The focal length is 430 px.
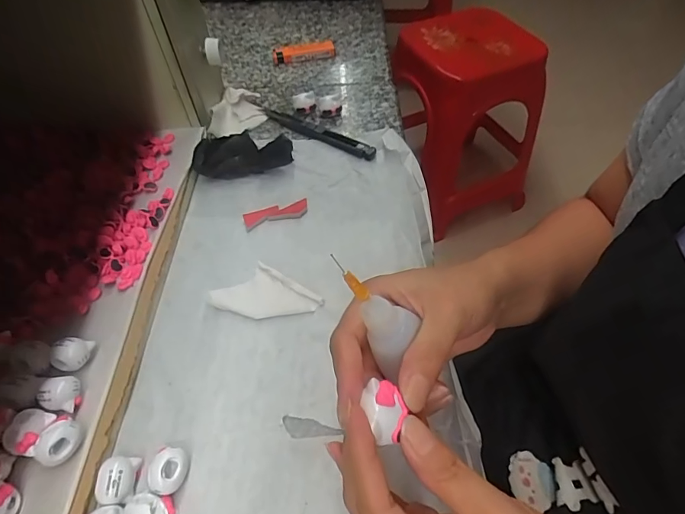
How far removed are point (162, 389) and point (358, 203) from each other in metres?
0.223

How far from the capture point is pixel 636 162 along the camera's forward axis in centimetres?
29.9

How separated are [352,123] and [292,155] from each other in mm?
87

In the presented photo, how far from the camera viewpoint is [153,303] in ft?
1.070

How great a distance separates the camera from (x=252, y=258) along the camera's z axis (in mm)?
363

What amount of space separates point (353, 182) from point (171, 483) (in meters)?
0.284

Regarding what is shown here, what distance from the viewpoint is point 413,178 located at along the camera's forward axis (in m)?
0.412

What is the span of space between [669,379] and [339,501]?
0.597 feet

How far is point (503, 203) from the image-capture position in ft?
4.666

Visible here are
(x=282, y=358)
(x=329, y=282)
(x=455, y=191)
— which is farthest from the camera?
(x=455, y=191)

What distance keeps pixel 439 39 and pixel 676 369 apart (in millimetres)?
1110

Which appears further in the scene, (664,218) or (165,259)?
(165,259)

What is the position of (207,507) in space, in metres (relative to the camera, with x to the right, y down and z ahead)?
(-0.079, 0.146, 0.253)

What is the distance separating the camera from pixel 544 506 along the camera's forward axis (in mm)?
280

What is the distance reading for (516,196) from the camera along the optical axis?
1441 mm

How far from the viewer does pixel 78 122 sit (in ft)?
1.424

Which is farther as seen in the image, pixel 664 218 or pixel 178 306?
pixel 178 306

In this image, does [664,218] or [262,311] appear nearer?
[664,218]

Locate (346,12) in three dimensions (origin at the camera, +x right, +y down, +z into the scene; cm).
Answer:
(0.6, -37.3, 66.0)

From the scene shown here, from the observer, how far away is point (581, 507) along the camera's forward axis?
0.262 meters

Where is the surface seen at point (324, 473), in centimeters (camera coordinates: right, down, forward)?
(-1.1, 13.0, 26.0)

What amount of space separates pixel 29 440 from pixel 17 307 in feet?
0.348

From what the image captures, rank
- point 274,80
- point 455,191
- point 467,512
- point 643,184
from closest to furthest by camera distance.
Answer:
point 467,512, point 643,184, point 274,80, point 455,191
